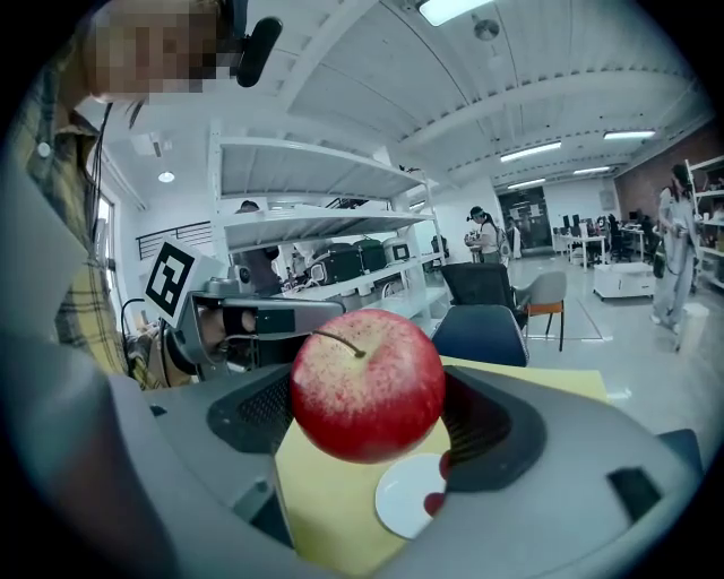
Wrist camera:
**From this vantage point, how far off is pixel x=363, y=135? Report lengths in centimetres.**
180.8

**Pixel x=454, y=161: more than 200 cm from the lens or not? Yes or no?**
yes

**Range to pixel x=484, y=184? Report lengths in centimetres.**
416.1

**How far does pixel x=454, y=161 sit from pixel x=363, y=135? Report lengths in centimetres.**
265.0

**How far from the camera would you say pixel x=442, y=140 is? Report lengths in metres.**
2.368

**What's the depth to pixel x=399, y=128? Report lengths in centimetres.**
198.3

